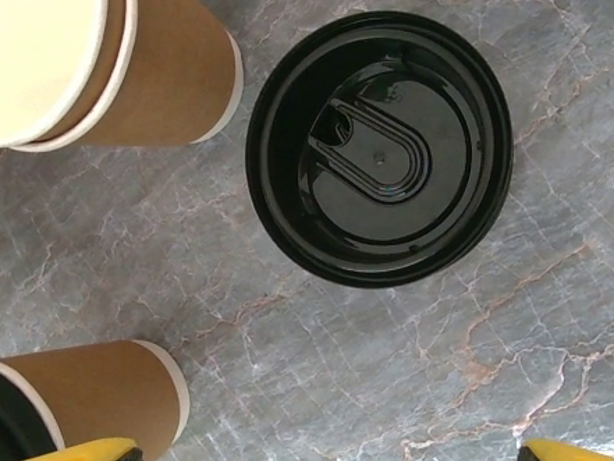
the spot at [421, 124] to the loose black lid at pixel [376, 144] straight line = 17 mm
the spot at [572, 178] to the spot at [36, 99] straight line = 189 mm
the spot at [59, 256] to the spot at [210, 400] straight line = 123 mm
the spot at [127, 347] to the spot at [71, 116] straight line = 134 mm
the loose black lid at pixel [376, 144] distance to camera = 194 mm
